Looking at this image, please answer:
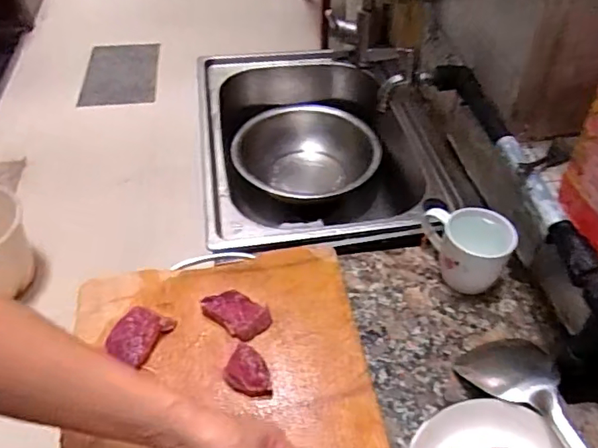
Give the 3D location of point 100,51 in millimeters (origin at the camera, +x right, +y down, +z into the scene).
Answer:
(-839, -735, 2323)

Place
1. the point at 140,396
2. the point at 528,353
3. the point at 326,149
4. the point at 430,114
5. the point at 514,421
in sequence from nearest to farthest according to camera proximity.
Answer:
1. the point at 140,396
2. the point at 514,421
3. the point at 528,353
4. the point at 430,114
5. the point at 326,149

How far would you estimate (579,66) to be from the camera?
0.54m

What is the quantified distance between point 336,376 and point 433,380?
106 mm

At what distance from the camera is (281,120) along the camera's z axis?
1.08 m

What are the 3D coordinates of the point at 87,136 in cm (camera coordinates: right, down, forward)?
(-76.8, -31.9, 199.0)

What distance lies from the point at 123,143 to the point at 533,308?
5.562 feet

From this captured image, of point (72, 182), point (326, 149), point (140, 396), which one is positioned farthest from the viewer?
point (72, 182)

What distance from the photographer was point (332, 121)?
3.470 feet

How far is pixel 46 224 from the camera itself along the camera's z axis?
5.887ft

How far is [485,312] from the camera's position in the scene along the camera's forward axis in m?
0.60

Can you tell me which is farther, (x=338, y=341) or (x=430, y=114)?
(x=430, y=114)

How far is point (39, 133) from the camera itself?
1975 millimetres

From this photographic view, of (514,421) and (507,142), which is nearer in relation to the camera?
(514,421)

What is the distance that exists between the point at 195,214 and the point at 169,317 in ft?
4.16

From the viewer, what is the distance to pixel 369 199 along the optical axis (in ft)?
3.02

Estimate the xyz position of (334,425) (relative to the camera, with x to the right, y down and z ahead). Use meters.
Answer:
(0.034, 0.194, 0.500)

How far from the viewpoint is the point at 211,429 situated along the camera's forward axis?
394 mm

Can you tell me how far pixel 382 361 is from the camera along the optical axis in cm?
56.5

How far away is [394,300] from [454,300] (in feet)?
0.24

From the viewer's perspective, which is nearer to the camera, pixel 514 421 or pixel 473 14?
pixel 514 421

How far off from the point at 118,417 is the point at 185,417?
47mm

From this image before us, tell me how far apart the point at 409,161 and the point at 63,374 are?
0.84 meters
